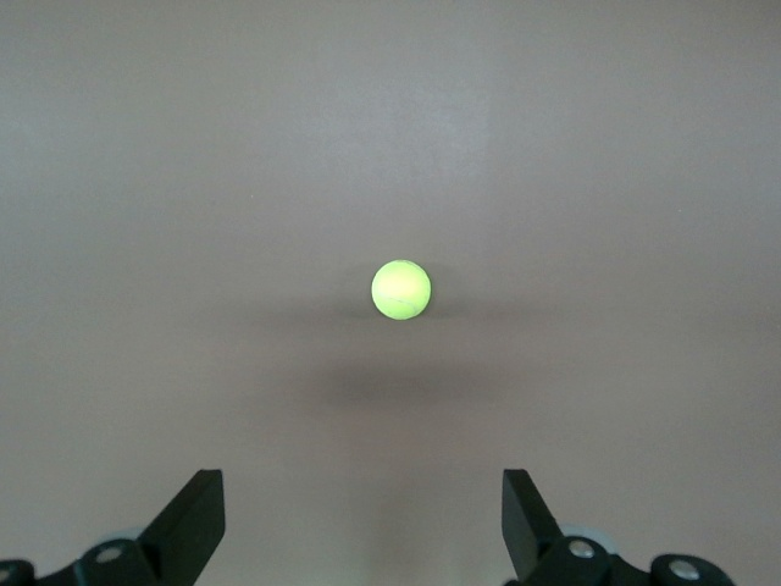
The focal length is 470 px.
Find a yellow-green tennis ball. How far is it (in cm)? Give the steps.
Position in the image: (399, 286)
Edges: (371, 289), (430, 289)
Size in pixels = 430 - 371 = 59 px
Actual size: about 6.4 cm
Distance = focal length * actual size / size in pixels = 470 * 6.4 / 59 = 51.0 cm
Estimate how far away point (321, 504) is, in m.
0.619
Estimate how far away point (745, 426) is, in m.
0.581
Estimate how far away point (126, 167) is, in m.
0.543
